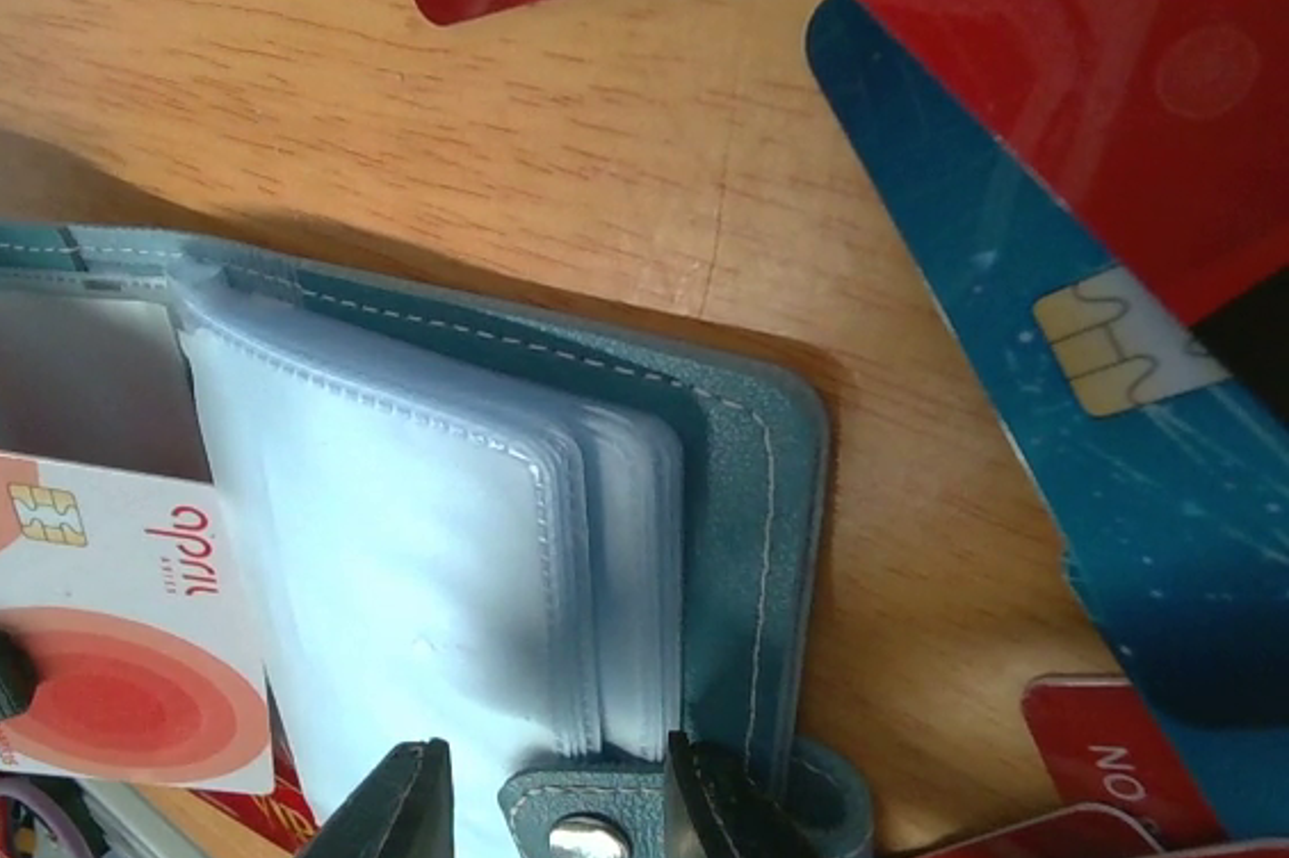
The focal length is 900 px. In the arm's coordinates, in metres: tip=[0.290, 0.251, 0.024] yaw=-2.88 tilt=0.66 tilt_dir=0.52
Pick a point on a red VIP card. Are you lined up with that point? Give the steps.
Red VIP card: pixel (1089, 831)
Going straight down, the gripper lands at: (578, 765)
Offset right in the image ≈ 0.044 m
Offset up in the image ≈ 0.015 m, ignoring height (the point only appears below the landing spot because of the viewpoint)
Image right, in the arm's axes = (cos(yaw), sin(yaw)) = (cos(-2.88), sin(-2.88)) = (-0.966, -0.259)
Image up, in the arm's axes = (-sin(yaw), cos(yaw)) = (0.259, -0.966)
Move = offset right × image right + offset up × image up = 0.044 × (-0.966, -0.259) + 0.015 × (0.259, -0.966) = (-0.039, -0.026) m
Target = tip + move = (0.290, 0.251) + (-0.039, -0.026) = (0.251, 0.225) m
Distance to move = √((-0.039)² + (-0.026)²) = 0.047 m
Lined up (within 0.02 m)? 0.047 ≥ 0.02, so no
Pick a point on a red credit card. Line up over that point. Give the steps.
Red credit card: pixel (1103, 749)
Going straight down, the gripper lands at: (578, 765)
Offset right in the image ≈ 0.043 m
Offset up in the image ≈ 0.024 m
Image right, in the arm's axes = (cos(yaw), sin(yaw)) = (cos(-2.88), sin(-2.88)) = (-0.966, -0.259)
Image up, in the arm's axes = (-sin(yaw), cos(yaw)) = (0.259, -0.966)
Move = offset right × image right + offset up × image up = 0.043 × (-0.966, -0.259) + 0.024 × (0.259, -0.966) = (-0.035, -0.034) m
Target = tip + move = (0.290, 0.251) + (-0.035, -0.034) = (0.255, 0.217) m
Distance to move = √((-0.035)² + (-0.034)²) = 0.049 m
Lined up before the move (within 0.02 m)? 0.049 ≥ 0.02, so no
